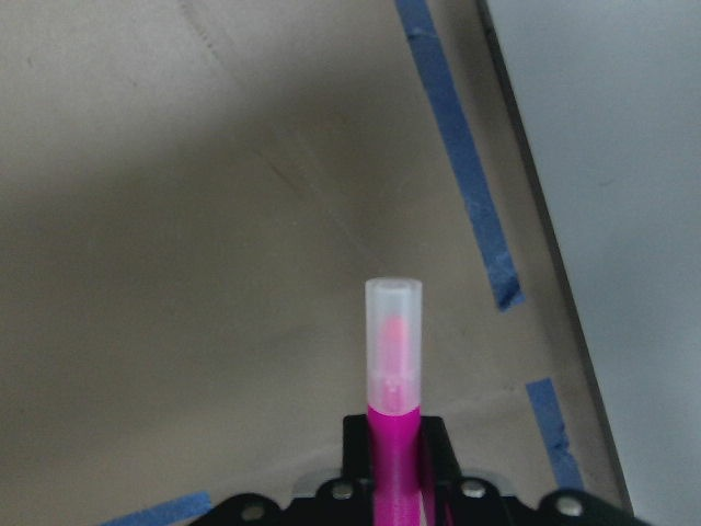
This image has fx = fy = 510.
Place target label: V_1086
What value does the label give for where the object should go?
The label gives V_1086 as the place target.
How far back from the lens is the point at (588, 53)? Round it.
0.17 meters.
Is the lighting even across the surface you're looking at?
No, the lighting is dim and uneven, with a broad soft shadow across the brown surface.
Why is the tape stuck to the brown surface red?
The tape on the brown surface isn't red; it's blue.
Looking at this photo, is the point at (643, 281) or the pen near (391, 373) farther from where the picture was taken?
The point at (643, 281).
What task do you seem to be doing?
I seem to be holding a pink marker in my gripper, perhaps to move it or place it somewhere.
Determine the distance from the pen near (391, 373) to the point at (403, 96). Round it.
0.09 meters.
